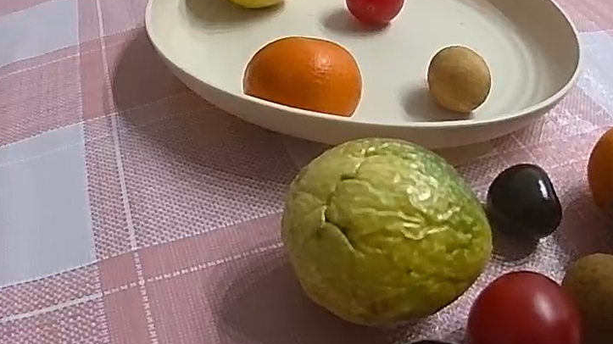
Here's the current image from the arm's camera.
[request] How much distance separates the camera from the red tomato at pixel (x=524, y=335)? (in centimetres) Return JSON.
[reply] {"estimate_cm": 11.3}
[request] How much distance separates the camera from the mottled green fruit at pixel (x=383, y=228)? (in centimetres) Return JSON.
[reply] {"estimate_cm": 11.2}
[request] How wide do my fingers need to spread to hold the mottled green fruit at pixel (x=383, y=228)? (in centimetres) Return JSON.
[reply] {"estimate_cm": 4.6}
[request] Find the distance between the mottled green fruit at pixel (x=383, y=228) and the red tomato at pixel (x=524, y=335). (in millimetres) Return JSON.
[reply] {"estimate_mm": 44}
